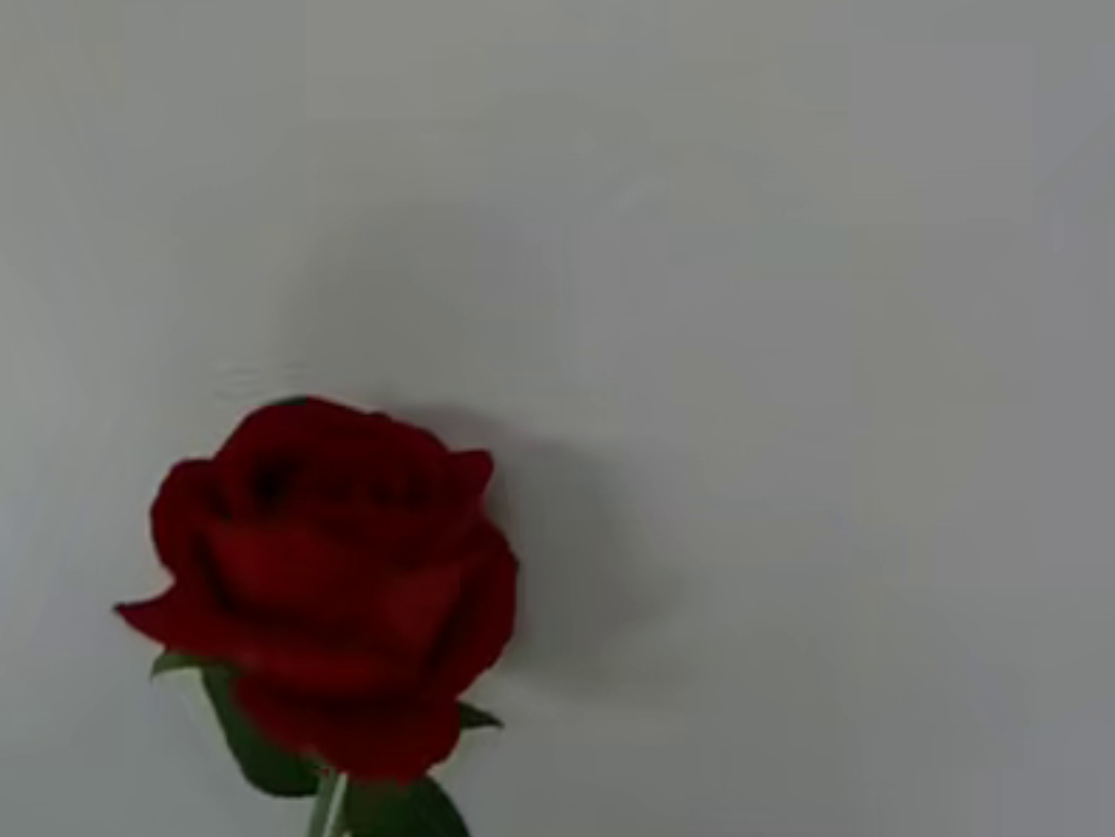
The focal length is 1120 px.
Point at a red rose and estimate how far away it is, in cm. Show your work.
Pixel: (353, 591)
Opposite edges: (152, 514), (503, 645)
Apparent size = √((503 − 152)² + (645 − 514)²) = 375 px
Real size ≈ 8.5 cm
Distance from the camera = focal length × real size ÷ apparent size = 1120 × 8.5 ÷ 375 = 25.4 cm
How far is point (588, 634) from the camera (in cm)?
28.3
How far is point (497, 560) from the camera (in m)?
0.274
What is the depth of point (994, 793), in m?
0.246
